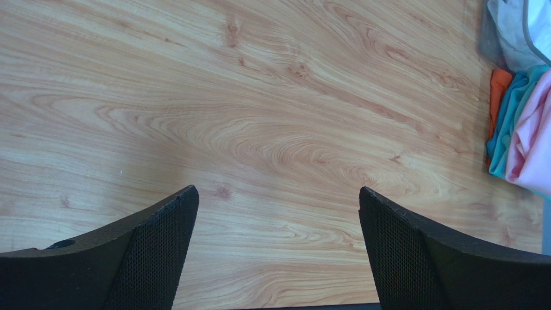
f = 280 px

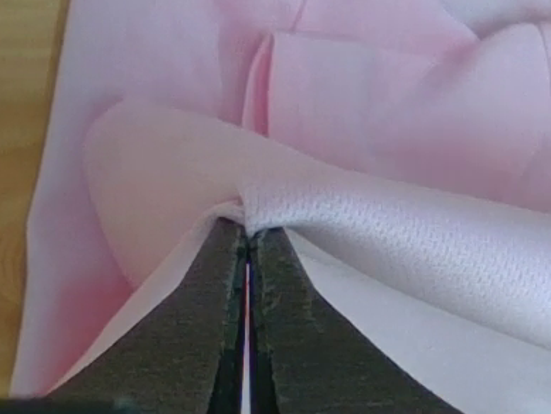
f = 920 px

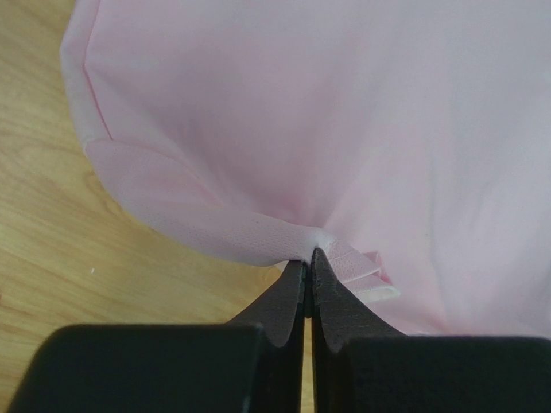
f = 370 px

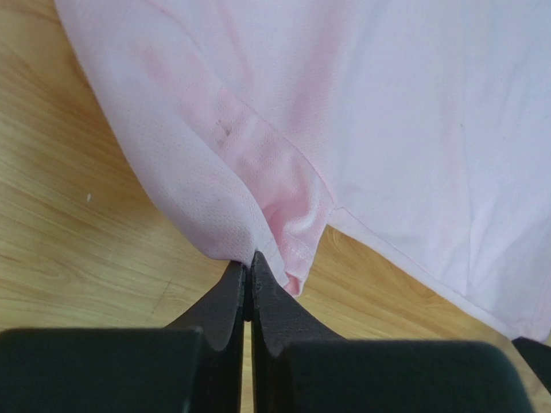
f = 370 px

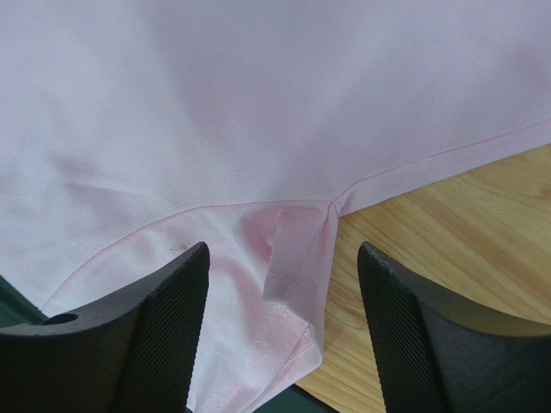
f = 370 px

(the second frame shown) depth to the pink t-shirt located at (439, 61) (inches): 13.7
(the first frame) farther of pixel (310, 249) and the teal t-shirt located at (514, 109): teal t-shirt located at (514, 109)
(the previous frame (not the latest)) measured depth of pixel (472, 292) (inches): 14.6
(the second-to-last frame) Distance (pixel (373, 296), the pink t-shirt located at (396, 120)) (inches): 5.2
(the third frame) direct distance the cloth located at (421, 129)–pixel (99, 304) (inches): 10.2
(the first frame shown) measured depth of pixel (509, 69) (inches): 21.8
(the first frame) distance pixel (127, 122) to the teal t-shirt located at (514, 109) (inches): 24.3
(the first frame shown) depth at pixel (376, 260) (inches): 4.8
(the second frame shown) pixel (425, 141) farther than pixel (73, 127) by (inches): 2.0
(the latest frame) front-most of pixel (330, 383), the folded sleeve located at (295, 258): folded sleeve located at (295, 258)
